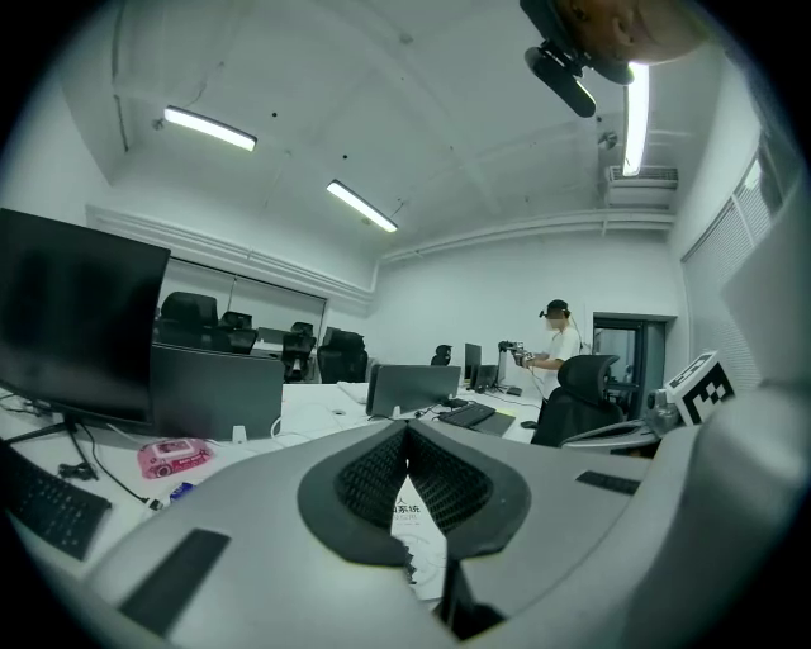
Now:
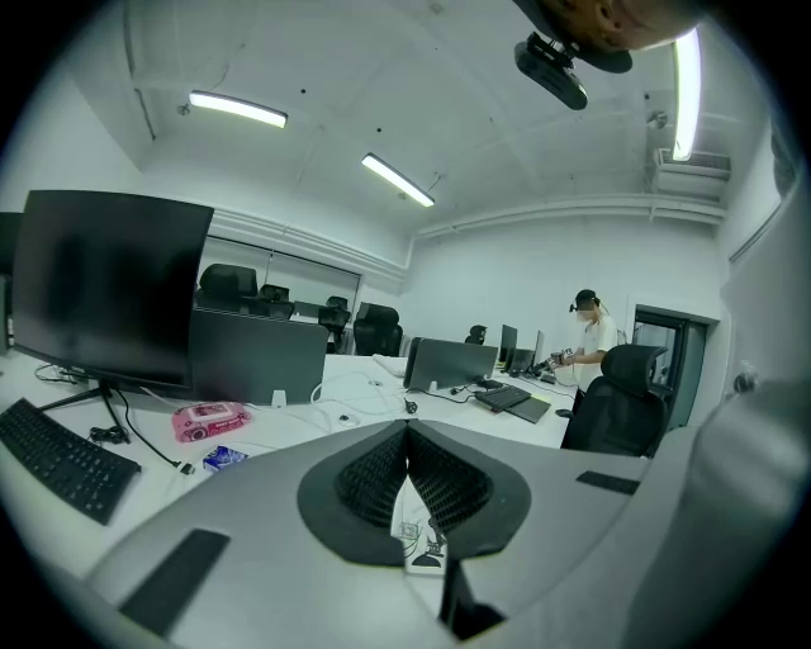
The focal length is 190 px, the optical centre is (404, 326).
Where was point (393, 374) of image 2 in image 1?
[357, 401]
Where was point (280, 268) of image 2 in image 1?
[244, 292]
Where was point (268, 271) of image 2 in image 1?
[231, 297]
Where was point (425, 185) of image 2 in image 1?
[388, 211]
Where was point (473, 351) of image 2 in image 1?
[436, 372]
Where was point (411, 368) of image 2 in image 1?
[372, 395]
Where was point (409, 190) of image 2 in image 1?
[373, 216]
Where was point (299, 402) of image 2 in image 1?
[259, 437]
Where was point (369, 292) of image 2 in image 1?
[335, 316]
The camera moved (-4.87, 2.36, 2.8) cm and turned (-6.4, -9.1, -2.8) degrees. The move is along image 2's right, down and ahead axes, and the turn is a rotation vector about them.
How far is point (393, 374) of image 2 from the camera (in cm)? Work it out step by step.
Match in image 1: (357, 401)
Lens distortion: small
Without the rotation = (357, 401) rotated by (6.4, 9.1, 2.8) degrees = (386, 374)
Parallax in x = 386 - 393 = -7 px, too small to triangulate
Depth ≈ 104.7 cm
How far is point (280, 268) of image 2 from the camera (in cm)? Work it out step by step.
Match in image 1: (244, 292)
Lens distortion: too large to triangulate
Depth ≈ 302.4 cm
